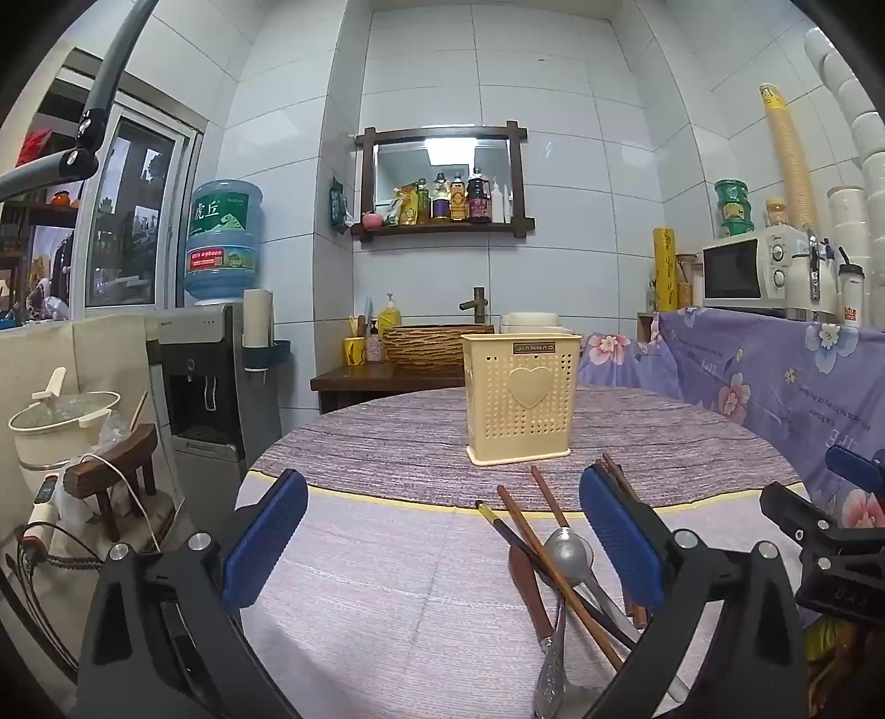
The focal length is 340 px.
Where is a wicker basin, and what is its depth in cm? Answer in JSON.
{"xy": [419, 345], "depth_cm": 102.0}
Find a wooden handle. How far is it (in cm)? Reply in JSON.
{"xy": [530, 535], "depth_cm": 24.4}
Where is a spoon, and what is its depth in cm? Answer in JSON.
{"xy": [569, 550], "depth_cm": 20.9}
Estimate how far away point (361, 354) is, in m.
1.298
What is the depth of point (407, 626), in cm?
16.6
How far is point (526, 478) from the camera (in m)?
0.364
